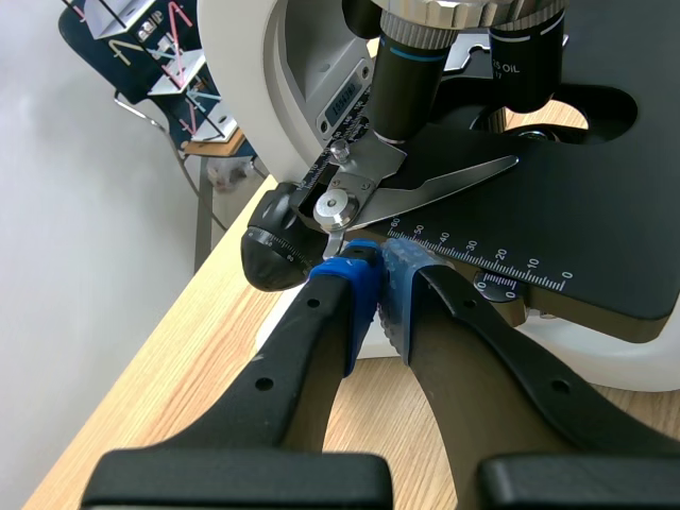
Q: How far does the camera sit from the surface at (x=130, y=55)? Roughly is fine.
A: 103cm
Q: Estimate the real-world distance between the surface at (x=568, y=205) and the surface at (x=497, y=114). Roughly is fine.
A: 8cm
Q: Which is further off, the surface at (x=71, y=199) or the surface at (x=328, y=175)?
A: The surface at (x=71, y=199)
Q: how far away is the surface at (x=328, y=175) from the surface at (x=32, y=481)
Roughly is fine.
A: 114cm
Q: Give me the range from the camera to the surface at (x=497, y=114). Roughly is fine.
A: 19cm
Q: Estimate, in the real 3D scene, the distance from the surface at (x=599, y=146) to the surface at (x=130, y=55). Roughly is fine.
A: 118cm
